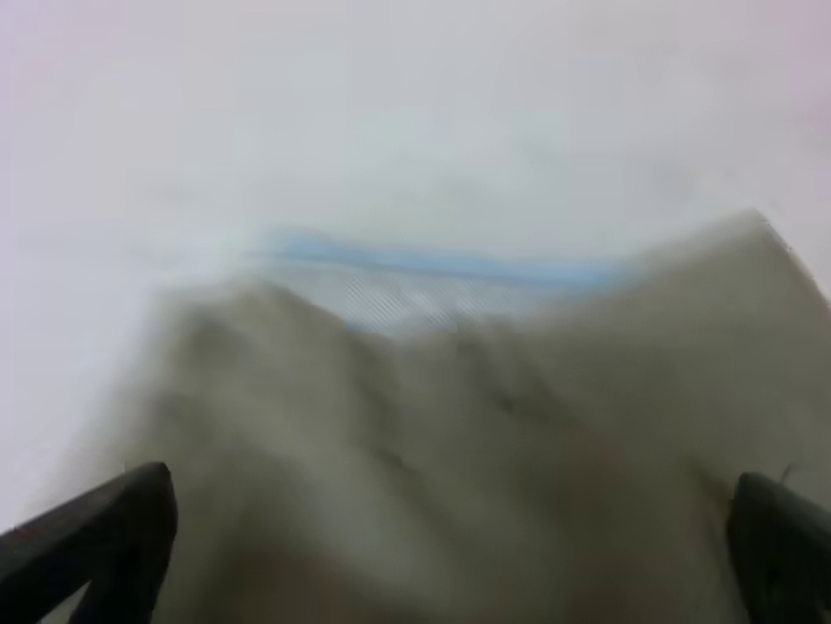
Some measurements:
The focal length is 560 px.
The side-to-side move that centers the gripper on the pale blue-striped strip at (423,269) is 14 mm left.
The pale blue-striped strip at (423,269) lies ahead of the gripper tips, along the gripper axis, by 170 mm.
